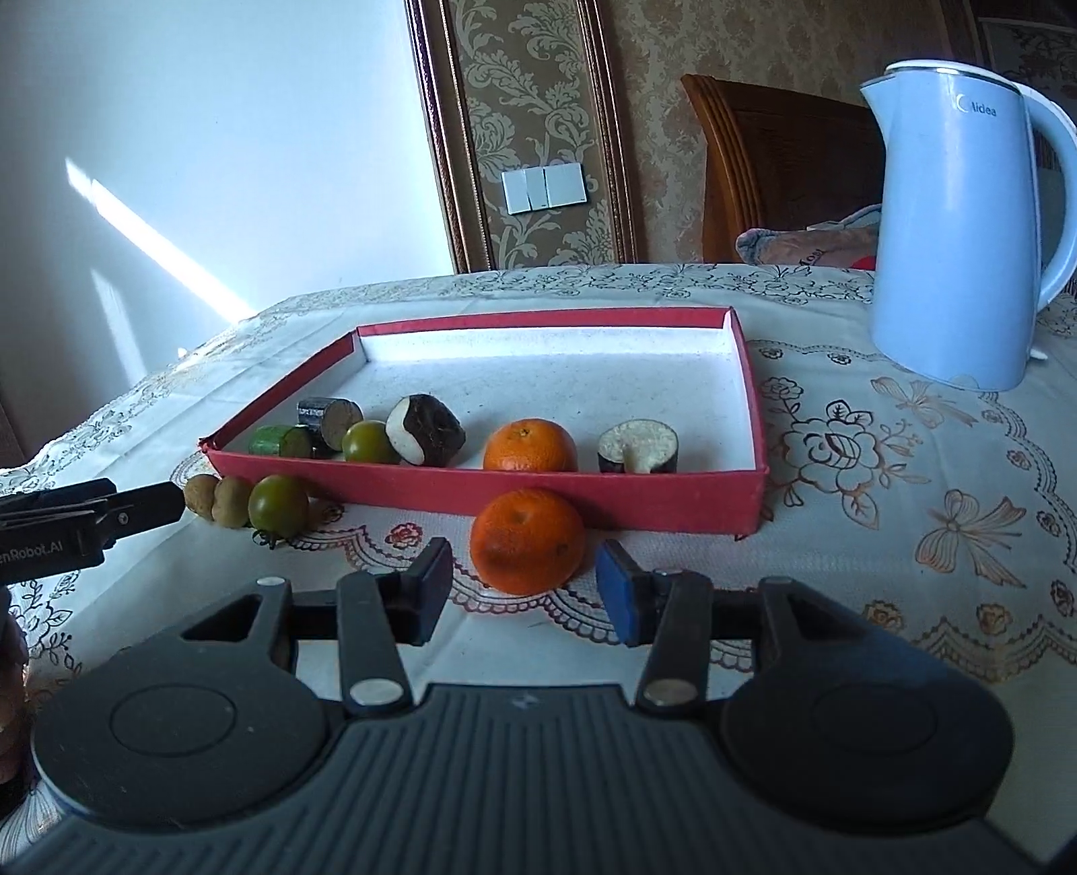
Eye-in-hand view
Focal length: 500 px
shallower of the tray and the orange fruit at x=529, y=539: orange fruit
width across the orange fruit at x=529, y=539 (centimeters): 4.4
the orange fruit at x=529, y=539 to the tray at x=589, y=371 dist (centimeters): 18.8
